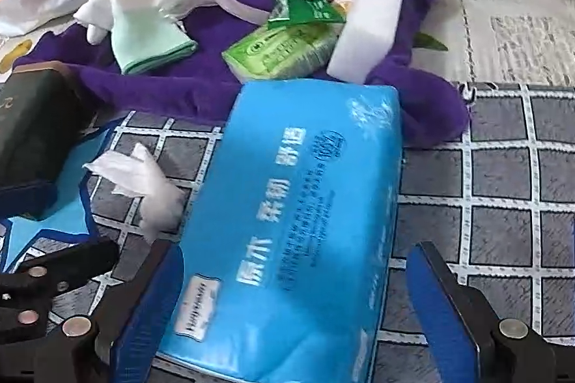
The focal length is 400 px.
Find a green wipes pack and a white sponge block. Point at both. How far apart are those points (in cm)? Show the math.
Green wipes pack: pixel (280, 53), depth ≈ 27.9 cm
White sponge block: pixel (365, 27), depth ≈ 24.3 cm
Difference across the image ≈ 5.5 cm
Depth difference = 27.9 - 24.3 = 3.6 cm
Straight-line distance = √(difference across the image² + depth difference²) = √(5.5² + 3.6²) = 6.6 cm
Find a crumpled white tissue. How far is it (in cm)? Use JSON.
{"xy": [147, 183], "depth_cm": 25.0}
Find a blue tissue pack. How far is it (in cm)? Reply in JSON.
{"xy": [294, 241], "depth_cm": 15.9}
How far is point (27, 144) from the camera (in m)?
0.259
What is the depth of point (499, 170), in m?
0.215
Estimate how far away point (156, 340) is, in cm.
8.9
